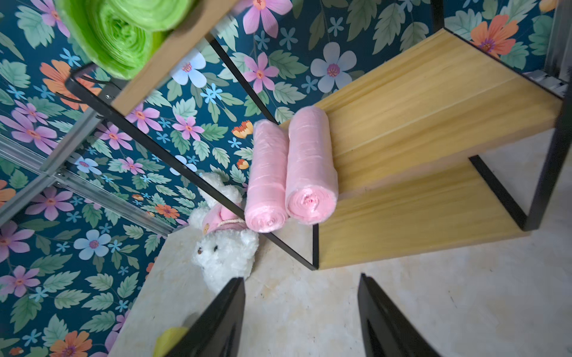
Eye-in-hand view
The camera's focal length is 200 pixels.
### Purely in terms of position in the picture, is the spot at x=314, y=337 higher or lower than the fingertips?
lower

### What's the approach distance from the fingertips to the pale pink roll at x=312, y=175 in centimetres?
9.4cm

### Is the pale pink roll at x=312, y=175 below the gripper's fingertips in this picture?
no

